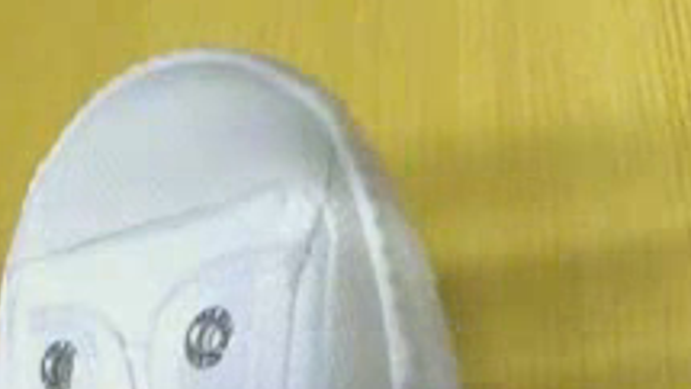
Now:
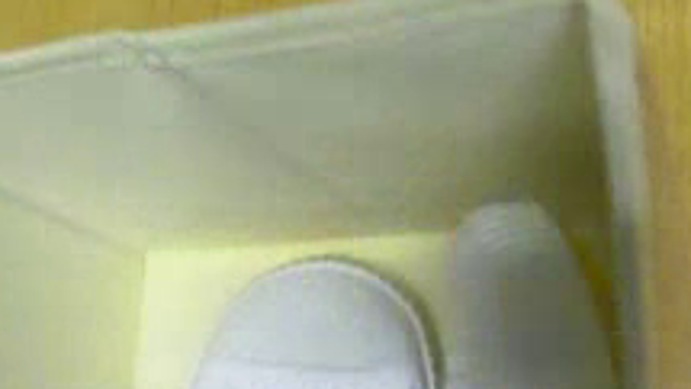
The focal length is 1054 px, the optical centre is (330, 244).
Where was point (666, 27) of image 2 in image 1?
hidden
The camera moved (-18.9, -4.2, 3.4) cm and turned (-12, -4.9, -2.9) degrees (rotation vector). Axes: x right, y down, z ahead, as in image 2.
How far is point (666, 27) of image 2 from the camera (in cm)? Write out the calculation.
In image 1: hidden, so can't triangulate
Depth by eye ~ 36.0 cm
